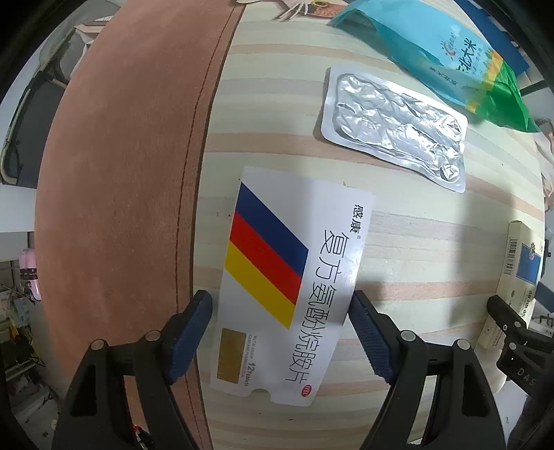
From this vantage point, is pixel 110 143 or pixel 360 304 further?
pixel 110 143

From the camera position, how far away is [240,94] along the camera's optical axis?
10.3 cm

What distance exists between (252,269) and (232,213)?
0.029 meters

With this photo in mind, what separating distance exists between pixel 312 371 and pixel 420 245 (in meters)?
0.092

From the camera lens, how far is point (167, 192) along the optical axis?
0.351ft

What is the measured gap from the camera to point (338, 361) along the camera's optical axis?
10.1 cm

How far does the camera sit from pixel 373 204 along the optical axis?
4.02 inches

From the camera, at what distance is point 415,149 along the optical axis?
0.099 m

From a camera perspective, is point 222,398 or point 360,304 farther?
point 222,398

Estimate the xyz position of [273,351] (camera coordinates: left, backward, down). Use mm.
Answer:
(2, -99, 61)

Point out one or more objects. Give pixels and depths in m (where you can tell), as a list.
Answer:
- white striped medicine box [291,277]: 0.099 m
- blue-green bag [450,59]
- striped worktop [415,242]: 0.101 m
- crinkly silver pill sheet [394,125]: 0.098 m

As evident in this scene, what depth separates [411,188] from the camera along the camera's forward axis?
0.100m

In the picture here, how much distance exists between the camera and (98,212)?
0.362 ft

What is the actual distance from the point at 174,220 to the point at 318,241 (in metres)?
0.077

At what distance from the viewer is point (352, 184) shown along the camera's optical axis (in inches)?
4.04

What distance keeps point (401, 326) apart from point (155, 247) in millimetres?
151

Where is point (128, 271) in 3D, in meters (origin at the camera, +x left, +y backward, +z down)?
(0.096, -0.110, 0.023)
